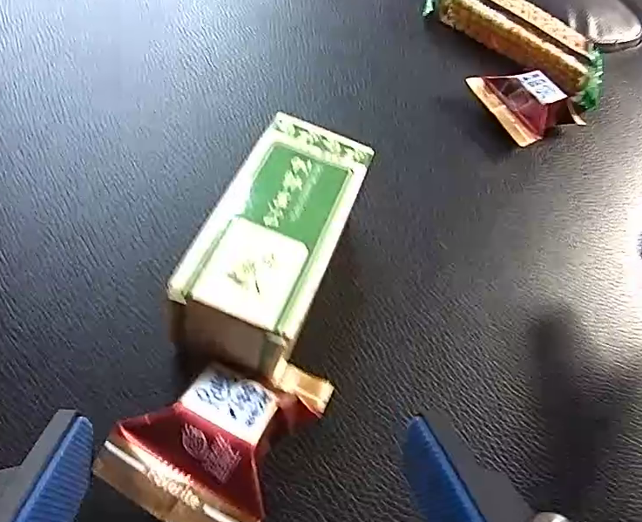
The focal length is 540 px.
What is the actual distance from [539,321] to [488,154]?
2.98 inches

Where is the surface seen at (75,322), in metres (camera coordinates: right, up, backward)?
(-0.069, -0.017, -0.140)

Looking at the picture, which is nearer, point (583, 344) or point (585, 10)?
point (583, 344)

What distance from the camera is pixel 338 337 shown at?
16.0 centimetres

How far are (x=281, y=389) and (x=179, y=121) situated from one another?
0.353 ft

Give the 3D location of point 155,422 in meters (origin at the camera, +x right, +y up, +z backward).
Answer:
(-0.036, -0.036, -0.110)

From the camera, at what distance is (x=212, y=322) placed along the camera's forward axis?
0.395 ft

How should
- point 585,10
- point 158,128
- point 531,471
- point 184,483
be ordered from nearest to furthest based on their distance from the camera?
point 184,483, point 531,471, point 158,128, point 585,10

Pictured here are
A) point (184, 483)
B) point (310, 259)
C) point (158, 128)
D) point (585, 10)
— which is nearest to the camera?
point (184, 483)

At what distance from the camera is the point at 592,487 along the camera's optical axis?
0.518 feet

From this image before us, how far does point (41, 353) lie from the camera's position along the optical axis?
0.437 feet

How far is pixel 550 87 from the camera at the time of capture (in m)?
0.227

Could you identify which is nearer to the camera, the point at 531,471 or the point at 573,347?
the point at 531,471

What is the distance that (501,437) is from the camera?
15.8 cm

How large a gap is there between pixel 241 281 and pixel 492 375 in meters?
0.095

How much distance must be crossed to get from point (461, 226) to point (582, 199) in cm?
7.5

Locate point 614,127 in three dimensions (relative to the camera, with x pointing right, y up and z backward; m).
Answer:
(0.169, 0.075, -0.266)

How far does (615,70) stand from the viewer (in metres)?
0.307

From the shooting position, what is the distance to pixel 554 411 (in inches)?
6.60

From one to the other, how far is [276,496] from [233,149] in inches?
4.56

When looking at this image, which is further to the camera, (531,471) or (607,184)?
(607,184)

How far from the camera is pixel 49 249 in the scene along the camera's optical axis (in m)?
0.148
